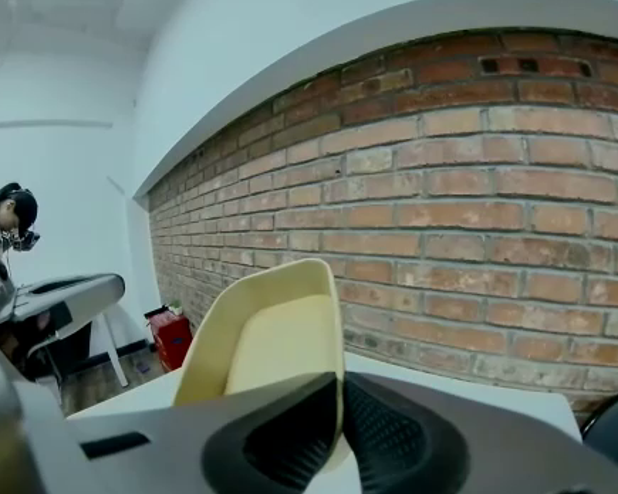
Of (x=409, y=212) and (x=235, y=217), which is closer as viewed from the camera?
(x=409, y=212)

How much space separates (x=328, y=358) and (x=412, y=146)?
0.398 meters

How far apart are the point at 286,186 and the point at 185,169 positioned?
803 millimetres

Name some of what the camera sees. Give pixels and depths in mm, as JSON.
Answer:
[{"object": "tray", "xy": [266, 328], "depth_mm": 185}]

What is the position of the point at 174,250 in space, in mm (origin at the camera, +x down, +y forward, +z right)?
(10, 1291, -862)

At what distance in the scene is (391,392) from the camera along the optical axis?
0.247 ft

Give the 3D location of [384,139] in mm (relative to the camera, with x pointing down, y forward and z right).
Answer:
(-222, 401, 147)

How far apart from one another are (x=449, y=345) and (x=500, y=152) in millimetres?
373

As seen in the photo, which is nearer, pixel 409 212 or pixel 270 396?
pixel 270 396

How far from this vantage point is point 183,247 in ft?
3.806

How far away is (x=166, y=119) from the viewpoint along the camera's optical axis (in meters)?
0.855

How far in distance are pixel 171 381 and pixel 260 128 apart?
28.59 inches

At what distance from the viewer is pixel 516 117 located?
0.777 feet

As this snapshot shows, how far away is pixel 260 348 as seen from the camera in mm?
170

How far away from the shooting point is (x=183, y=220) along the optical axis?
1.123 m

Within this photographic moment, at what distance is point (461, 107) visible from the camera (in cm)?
29.7

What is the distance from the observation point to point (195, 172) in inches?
38.74

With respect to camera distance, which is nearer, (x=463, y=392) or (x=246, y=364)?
(x=246, y=364)
